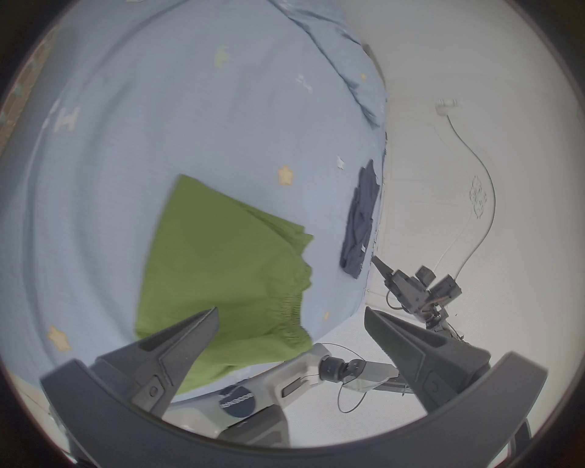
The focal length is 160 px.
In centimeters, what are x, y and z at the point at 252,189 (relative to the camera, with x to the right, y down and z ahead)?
(-6.1, -6.7, 23.0)

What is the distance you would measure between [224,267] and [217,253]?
2.0 cm

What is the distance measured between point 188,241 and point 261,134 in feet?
0.632

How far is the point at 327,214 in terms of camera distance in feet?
1.318

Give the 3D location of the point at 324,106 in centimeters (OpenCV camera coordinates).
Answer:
(8.3, -33.5, 33.9)

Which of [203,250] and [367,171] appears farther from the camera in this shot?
[367,171]

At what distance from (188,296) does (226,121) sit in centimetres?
23.1

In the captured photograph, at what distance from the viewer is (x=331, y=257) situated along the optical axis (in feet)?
1.468

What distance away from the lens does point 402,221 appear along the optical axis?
759mm

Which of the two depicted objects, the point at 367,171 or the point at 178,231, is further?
the point at 367,171

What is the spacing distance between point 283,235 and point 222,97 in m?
0.236

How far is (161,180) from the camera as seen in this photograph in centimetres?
13.9

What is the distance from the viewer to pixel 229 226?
18.4cm

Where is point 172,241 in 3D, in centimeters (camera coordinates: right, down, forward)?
(-12.7, 0.8, 14.3)

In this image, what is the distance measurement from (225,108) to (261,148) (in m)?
0.081

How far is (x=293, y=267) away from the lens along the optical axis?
0.832 feet

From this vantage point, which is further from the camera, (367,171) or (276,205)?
(367,171)

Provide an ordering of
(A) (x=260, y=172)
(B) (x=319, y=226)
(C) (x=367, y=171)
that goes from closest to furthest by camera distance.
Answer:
(A) (x=260, y=172) → (B) (x=319, y=226) → (C) (x=367, y=171)

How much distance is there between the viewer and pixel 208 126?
0.538ft

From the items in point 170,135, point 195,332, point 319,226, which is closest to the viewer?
point 195,332

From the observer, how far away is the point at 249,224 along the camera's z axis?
19.8cm

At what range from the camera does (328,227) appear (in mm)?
415

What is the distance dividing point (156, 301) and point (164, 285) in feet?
0.067
